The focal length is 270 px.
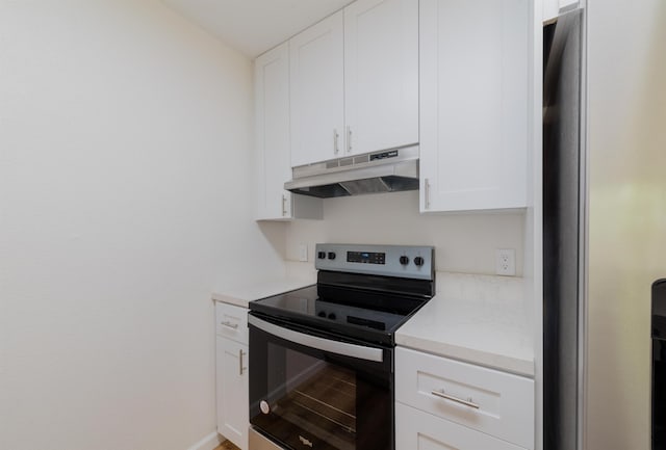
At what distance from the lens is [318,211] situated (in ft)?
6.08

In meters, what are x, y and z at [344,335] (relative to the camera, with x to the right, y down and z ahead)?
(0.05, 0.42, 1.01)

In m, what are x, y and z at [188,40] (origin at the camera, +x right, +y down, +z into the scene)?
(-0.78, -1.01, 1.46)

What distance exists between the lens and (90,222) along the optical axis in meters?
1.10

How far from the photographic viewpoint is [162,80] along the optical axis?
134 cm

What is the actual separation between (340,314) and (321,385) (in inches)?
11.5

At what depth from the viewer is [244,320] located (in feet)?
4.54

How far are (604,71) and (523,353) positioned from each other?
705 millimetres

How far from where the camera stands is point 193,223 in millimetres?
1461

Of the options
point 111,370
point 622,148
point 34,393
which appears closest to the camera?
point 622,148

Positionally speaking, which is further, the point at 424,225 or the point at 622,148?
the point at 424,225

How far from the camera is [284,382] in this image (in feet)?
4.03

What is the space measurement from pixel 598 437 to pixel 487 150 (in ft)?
2.88

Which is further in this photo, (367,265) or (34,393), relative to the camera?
(367,265)

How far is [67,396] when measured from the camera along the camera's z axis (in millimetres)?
1031

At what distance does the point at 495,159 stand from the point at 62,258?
1.70m

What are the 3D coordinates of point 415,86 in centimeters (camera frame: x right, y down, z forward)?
(37, -61, 119)

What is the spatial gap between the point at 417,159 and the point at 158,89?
131cm

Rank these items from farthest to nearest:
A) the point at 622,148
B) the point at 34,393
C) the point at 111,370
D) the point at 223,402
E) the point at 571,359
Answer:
the point at 223,402, the point at 111,370, the point at 34,393, the point at 571,359, the point at 622,148

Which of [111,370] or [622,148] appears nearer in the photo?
[622,148]

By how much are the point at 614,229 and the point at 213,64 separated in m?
1.89

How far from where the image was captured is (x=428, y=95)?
1154 mm

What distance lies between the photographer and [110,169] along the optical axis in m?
1.16
